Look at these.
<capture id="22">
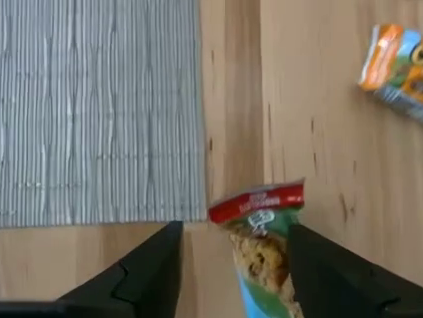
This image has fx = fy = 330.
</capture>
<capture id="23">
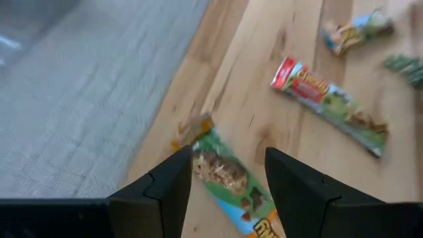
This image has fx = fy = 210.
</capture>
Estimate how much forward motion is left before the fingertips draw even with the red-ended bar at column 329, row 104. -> about 103 millimeters
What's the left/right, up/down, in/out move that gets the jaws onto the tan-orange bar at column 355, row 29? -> right: 160 millimeters; up: 72 millimeters; forward: 180 millimeters
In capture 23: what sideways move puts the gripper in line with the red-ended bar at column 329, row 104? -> right: 101 millimeters
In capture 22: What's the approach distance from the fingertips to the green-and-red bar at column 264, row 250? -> about 22 millimeters
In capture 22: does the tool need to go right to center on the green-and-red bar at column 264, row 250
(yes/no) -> yes
